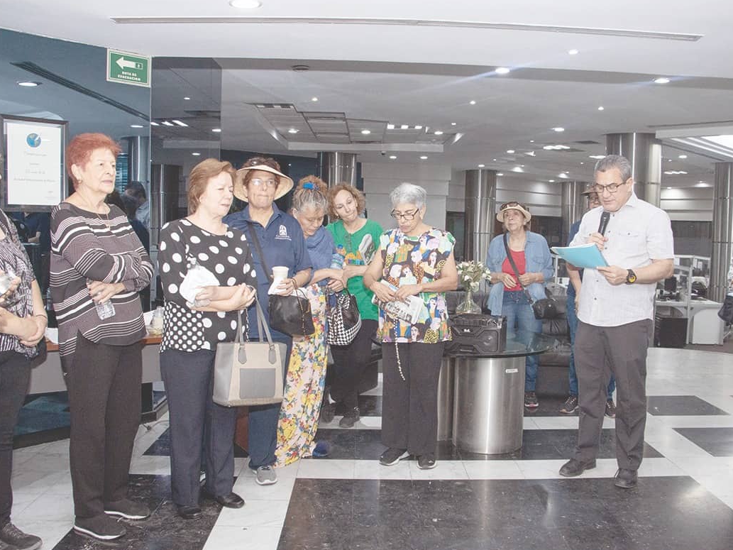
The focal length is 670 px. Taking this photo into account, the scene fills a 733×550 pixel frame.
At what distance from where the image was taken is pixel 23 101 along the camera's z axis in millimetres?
4447

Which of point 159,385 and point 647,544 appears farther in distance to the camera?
point 159,385

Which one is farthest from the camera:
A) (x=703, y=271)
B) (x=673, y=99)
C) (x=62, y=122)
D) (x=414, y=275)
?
(x=703, y=271)

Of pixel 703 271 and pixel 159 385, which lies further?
pixel 703 271

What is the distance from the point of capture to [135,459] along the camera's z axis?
4213 millimetres

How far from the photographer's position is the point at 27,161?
444 centimetres

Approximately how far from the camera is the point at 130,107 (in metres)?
5.11

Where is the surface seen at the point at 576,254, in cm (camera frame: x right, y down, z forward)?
(115, -11, 365)

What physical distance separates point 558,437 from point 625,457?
95cm

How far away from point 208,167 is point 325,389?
9.22 feet

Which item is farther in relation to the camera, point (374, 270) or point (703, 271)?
point (703, 271)

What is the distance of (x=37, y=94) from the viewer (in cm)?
454

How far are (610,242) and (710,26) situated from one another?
1.69 metres

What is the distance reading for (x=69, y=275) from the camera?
9.50 ft

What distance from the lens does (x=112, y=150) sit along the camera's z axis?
3.04 meters

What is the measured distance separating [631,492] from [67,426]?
371 cm

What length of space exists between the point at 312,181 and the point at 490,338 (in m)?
1.54

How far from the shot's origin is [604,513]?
3485mm

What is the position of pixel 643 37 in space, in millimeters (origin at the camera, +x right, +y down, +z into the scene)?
(1898, -1630, 4564)

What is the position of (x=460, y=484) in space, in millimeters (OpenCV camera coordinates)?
(542, 1210, 3867)

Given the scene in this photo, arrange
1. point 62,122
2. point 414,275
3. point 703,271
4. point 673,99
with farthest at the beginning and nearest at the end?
point 703,271
point 673,99
point 62,122
point 414,275

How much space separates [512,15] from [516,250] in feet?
6.71

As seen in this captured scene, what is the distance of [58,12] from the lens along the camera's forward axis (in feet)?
13.7
